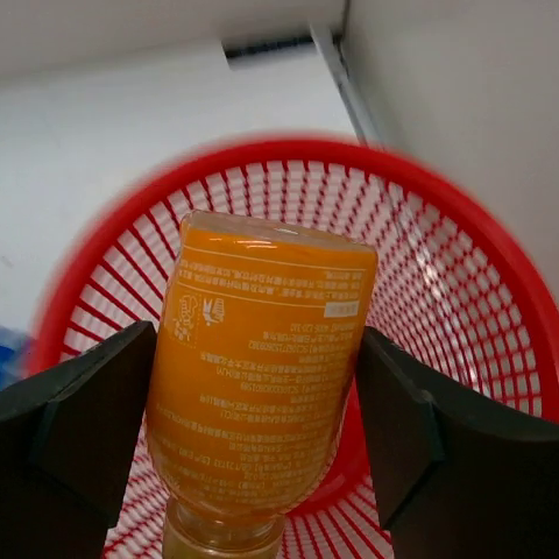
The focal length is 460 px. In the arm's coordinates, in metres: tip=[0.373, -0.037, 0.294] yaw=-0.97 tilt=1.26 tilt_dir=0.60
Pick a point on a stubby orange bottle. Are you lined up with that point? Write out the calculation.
Stubby orange bottle: pixel (262, 386)
Where the gripper would land if lowered straight down: (253, 337)
Error right in the image ≈ 0.003 m
Error up in the image ≈ -0.022 m
Image right, in the arm's axes = (cos(yaw), sin(yaw)) = (cos(-0.97), sin(-0.97)) = (0.565, -0.825)
Image up, in the arm's axes = (-sin(yaw), cos(yaw)) = (0.825, 0.565)
Move = error right * image right + error up * image up = 0.003 * (0.565, -0.825) + (-0.022) * (0.825, 0.565) = (-0.016, -0.015) m
Target = tip + move = (0.373, -0.037) + (-0.016, -0.015) = (0.357, -0.052) m
Distance to move = sqrt((-0.016)^2 + (-0.015)^2) = 0.022 m
Lined up (within 0.02 m)? 0.022 >= 0.02, so no
